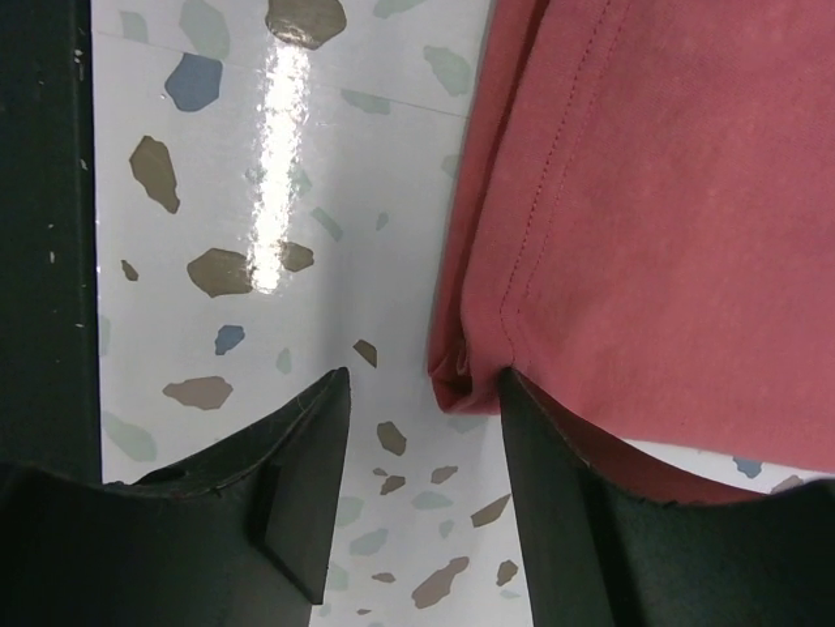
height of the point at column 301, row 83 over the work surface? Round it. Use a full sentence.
Relative to the work surface, the height of the point at column 301, row 83 is 0 inches.
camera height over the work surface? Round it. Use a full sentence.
The lens's height over the work surface is 6 inches.
